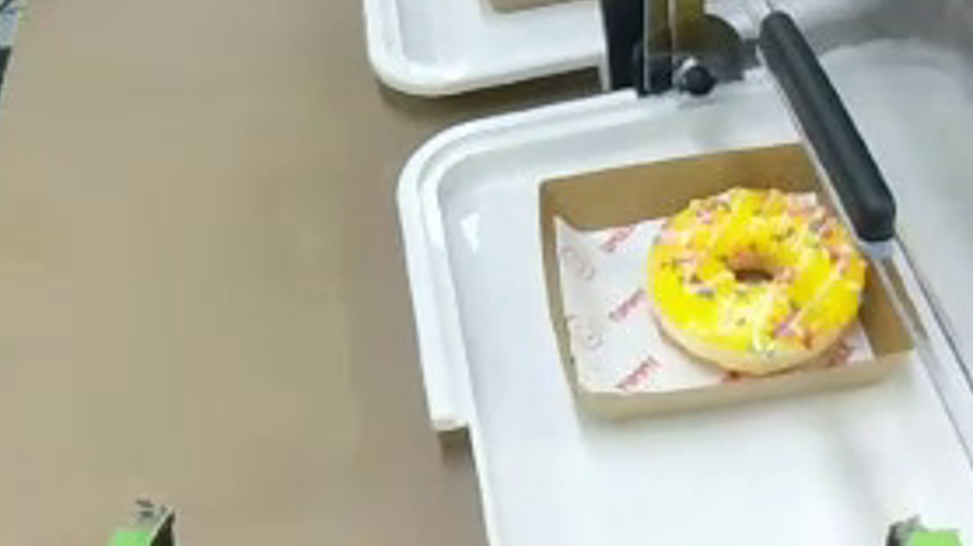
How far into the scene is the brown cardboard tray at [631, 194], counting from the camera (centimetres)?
59.3 cm
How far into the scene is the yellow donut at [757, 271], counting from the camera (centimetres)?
53.9 cm
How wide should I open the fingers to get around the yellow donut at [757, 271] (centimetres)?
9.3 cm
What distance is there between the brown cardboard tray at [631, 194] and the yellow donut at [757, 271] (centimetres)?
8.0 cm
